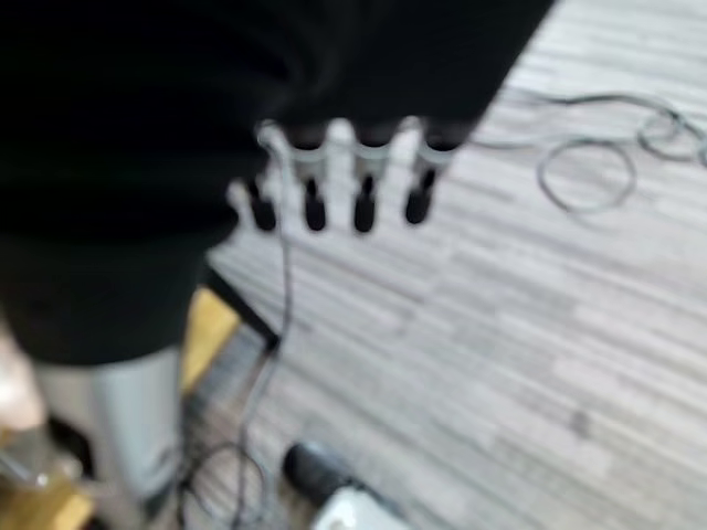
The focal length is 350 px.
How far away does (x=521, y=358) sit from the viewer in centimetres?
57.2

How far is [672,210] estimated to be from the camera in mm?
675

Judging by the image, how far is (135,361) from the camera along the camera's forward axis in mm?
71

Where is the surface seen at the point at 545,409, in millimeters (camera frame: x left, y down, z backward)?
(-314, 193, -530)

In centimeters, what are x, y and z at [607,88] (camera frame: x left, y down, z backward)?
(-67.4, -48.4, -86.9)

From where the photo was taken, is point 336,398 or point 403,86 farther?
point 336,398

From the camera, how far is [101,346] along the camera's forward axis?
0.066 meters

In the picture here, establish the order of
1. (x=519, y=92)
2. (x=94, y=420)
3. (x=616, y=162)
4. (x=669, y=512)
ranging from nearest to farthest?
1. (x=94, y=420)
2. (x=669, y=512)
3. (x=616, y=162)
4. (x=519, y=92)

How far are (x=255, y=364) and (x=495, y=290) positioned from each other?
0.459m

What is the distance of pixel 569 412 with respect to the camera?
524 millimetres

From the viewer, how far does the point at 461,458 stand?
0.512 metres

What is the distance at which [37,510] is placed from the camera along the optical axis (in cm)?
45.2

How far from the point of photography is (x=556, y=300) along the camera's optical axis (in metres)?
0.614

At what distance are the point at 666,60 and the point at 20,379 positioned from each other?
143.7 centimetres

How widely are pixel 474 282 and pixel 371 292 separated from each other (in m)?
0.192

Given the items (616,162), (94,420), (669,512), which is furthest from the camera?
(616,162)

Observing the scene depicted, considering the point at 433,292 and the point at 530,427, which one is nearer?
the point at 530,427

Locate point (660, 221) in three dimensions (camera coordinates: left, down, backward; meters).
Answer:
(-0.617, -0.116, -0.665)

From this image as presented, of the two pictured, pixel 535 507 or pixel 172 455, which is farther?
pixel 535 507

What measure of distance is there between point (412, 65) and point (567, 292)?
67.5 centimetres

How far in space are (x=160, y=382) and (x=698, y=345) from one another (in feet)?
2.538

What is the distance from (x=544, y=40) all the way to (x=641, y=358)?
3.103ft

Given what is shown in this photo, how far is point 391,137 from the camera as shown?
107mm
